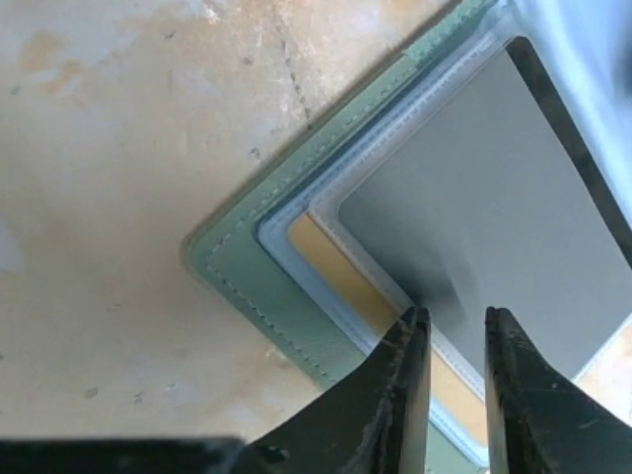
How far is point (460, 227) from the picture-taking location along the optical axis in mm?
148

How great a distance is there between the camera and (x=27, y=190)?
0.120 m

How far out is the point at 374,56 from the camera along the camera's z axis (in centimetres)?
13.6

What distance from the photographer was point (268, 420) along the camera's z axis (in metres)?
0.154

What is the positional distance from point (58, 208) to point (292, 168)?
0.041 metres

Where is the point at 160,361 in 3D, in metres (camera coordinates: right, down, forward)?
(-0.029, 0.024, 0.139)

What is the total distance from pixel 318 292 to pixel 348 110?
37 mm

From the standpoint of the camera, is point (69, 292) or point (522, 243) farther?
point (522, 243)

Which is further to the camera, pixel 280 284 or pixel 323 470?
pixel 280 284

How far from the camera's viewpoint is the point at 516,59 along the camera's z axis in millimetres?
142

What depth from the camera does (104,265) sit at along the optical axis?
5.06 inches

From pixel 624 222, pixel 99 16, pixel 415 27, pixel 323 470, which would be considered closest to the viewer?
pixel 323 470

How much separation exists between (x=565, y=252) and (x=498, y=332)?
0.050 metres

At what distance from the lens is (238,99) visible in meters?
0.128

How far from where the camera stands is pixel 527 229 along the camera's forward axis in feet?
0.510

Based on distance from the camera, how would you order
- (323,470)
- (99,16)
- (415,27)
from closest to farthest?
(323,470) → (99,16) → (415,27)

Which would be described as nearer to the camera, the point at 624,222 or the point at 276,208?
the point at 276,208

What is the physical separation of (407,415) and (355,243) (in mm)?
54

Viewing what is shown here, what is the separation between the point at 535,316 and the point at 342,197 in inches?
2.51

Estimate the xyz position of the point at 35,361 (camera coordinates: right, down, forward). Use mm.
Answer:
(-47, 21, 129)

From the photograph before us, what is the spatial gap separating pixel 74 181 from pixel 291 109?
0.128ft

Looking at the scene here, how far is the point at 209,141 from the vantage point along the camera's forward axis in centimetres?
12.9

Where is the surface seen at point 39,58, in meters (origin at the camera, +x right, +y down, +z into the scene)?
(-0.041, -0.027, 0.114)
